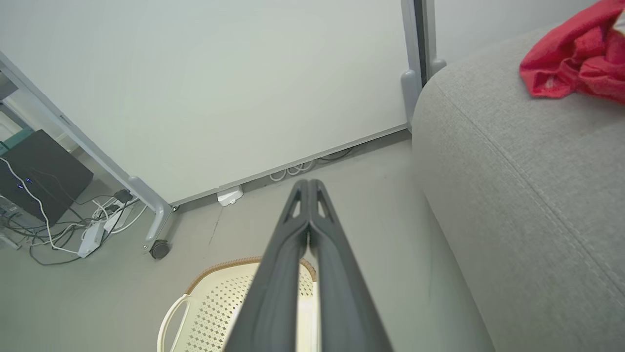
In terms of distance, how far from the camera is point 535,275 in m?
0.183

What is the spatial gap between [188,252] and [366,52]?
824mm

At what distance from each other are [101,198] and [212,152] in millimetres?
1099

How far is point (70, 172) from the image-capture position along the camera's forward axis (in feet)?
5.207

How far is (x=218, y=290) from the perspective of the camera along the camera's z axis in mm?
528

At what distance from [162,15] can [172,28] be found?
0.029 m

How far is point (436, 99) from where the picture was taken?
1.198ft

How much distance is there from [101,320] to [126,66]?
774 mm

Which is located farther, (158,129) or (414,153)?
(158,129)

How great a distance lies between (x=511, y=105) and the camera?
0.834ft

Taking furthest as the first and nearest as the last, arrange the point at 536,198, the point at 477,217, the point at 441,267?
the point at 441,267
the point at 477,217
the point at 536,198

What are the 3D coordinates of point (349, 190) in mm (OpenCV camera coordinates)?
(121, 53, 741)

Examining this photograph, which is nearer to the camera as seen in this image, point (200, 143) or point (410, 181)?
point (410, 181)

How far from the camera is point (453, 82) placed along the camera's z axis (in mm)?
350

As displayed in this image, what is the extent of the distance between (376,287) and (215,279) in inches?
13.71

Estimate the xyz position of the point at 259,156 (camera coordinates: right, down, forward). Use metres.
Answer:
(-0.170, -0.058, 0.795)

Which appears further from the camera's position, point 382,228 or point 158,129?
point 158,129

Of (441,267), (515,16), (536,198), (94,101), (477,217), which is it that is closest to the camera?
(536,198)

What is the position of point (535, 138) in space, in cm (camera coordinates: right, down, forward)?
(21.3, -3.3, 21.7)

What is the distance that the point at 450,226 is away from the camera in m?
0.352

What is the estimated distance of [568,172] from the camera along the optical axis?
183mm

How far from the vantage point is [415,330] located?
429 millimetres

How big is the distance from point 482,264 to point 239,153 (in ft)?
2.284
